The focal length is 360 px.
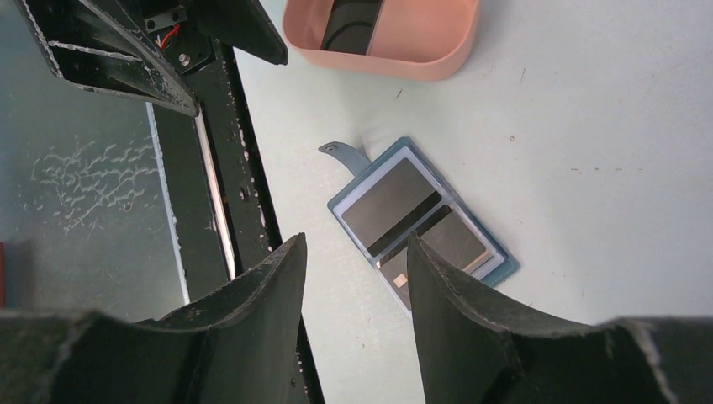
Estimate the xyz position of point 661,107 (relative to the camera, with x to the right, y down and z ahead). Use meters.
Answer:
(0.241, -0.076, 0.286)

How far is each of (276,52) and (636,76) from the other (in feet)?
0.94

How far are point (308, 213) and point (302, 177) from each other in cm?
4.0

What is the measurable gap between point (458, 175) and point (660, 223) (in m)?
0.16

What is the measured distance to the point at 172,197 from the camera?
438 mm

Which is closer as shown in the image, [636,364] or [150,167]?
[636,364]

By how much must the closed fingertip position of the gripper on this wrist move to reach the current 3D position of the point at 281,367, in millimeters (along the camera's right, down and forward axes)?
(-20, 29, -50)

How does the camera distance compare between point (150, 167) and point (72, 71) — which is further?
point (150, 167)

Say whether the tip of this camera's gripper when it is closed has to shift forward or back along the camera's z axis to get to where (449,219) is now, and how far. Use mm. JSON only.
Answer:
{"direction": "forward", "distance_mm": 168}

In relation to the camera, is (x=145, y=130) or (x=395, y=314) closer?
(x=395, y=314)

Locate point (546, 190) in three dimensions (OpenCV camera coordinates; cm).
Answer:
(15.9, -1.0, 30.7)

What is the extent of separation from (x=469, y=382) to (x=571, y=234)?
0.910ft

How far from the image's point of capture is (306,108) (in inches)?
15.59

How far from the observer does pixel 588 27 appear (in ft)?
1.02

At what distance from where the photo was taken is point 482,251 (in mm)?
303

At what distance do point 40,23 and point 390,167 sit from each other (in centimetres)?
25.8

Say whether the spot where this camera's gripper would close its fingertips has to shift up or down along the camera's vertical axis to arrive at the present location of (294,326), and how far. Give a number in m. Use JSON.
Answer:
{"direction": "down", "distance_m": 0.024}

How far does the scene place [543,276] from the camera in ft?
0.99

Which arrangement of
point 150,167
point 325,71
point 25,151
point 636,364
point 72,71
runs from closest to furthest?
point 636,364 → point 72,71 → point 325,71 → point 150,167 → point 25,151

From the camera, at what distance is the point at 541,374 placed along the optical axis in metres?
0.05

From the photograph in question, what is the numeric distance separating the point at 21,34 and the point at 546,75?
0.79 metres

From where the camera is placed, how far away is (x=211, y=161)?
0.43m

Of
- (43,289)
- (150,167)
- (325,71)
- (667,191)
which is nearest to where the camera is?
(667,191)

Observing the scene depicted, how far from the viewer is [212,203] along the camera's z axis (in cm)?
42.0

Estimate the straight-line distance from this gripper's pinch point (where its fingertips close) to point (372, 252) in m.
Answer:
0.20

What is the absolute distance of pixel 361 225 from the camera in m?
0.35

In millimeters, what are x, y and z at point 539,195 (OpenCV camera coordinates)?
(154, -6, 309)
